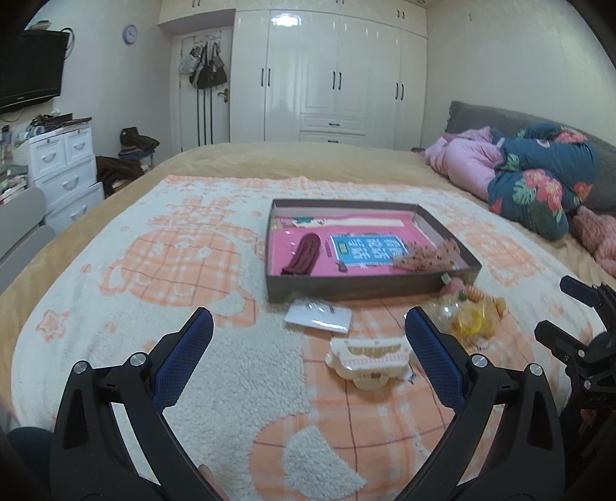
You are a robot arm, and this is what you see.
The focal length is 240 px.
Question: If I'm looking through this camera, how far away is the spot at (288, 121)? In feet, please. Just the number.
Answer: 8.0

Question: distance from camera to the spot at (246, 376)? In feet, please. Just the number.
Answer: 0.6

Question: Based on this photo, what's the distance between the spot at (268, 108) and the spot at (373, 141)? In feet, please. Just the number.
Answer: 4.3

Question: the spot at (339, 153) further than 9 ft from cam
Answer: No.

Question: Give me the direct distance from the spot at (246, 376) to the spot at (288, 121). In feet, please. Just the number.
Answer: 8.9

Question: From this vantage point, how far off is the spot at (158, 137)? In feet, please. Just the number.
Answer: 7.7

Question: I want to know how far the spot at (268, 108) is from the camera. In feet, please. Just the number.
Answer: 7.6

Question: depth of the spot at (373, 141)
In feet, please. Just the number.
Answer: 8.6

